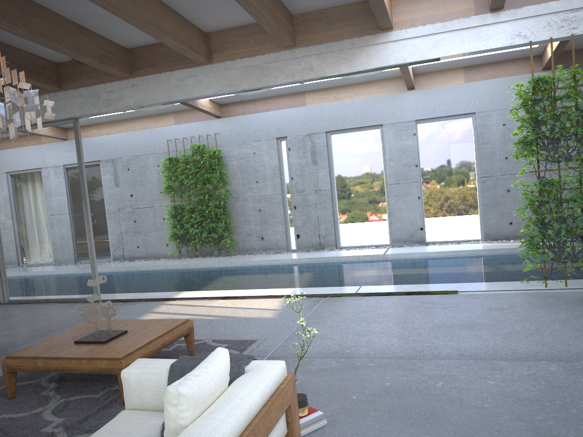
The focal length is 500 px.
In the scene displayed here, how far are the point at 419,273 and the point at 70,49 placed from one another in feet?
18.3

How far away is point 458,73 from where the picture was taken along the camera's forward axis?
9.73 metres

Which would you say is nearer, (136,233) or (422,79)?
(422,79)

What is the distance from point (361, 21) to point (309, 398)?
4.36 metres

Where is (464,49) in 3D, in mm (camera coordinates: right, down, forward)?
(1924, -1886, 5622)

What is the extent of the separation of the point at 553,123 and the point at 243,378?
174 inches

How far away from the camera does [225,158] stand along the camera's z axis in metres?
11.2

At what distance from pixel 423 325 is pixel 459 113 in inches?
238

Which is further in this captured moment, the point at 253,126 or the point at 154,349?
the point at 253,126

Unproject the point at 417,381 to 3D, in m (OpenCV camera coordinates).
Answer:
(0.88, 1.15, 3.56)

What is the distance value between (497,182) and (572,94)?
443 cm

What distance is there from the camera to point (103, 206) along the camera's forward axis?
12.4m

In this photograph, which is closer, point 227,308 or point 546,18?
point 546,18

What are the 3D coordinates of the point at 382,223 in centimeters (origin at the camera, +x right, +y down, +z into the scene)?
(187, 11, 1040)

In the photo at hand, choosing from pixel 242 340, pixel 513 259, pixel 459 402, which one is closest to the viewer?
pixel 459 402

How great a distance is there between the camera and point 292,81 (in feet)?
20.6

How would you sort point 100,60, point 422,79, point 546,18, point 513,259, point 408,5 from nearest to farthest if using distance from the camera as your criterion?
point 546,18 < point 408,5 < point 100,60 < point 513,259 < point 422,79

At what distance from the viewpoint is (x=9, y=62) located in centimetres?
641

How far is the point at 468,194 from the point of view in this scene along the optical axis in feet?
32.3

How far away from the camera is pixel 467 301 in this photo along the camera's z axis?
557 cm

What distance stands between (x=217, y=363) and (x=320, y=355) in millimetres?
2004

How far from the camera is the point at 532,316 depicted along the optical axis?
189 inches

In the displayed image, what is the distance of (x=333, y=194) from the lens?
418 inches
